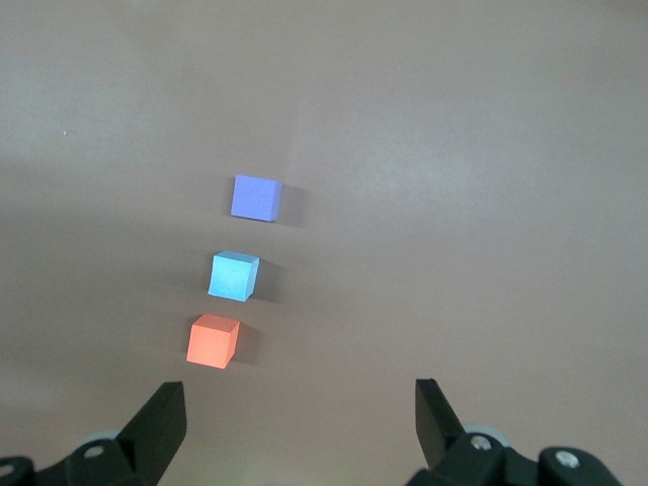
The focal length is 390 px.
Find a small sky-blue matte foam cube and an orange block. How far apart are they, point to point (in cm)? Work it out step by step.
Small sky-blue matte foam cube: pixel (235, 268), depth ≈ 58.9 cm
Orange block: pixel (213, 341), depth ≈ 60.9 cm
Difference across the image ≈ 12.2 cm
Depth difference = 60.9 - 58.9 = 2.0 cm
Total distance = sqrt(difference across the image^2 + depth difference^2) = sqrt(12.2^2 + 2.0^2) = 12.4 cm
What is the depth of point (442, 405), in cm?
12.4
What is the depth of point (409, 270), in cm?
63.7
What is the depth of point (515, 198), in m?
0.61
